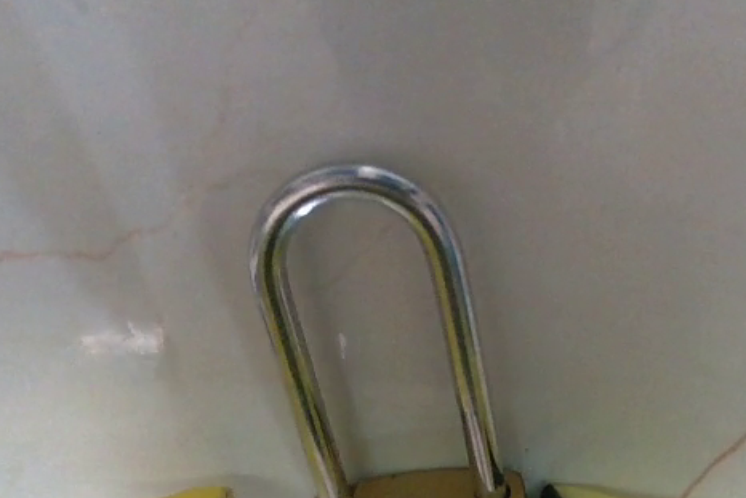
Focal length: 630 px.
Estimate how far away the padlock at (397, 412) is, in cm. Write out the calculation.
Real span ≈ 2.5 cm
Edges: (301, 434), (487, 392)
Span in the image = √((487 - 301)² + (434 - 392)²) = 191 px
Distance = focal length · real span / span in the image = 630 · 2.5 / 191 = 8.2 cm
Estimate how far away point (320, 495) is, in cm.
8.8
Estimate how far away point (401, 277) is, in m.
0.077
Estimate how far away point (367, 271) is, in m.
0.077
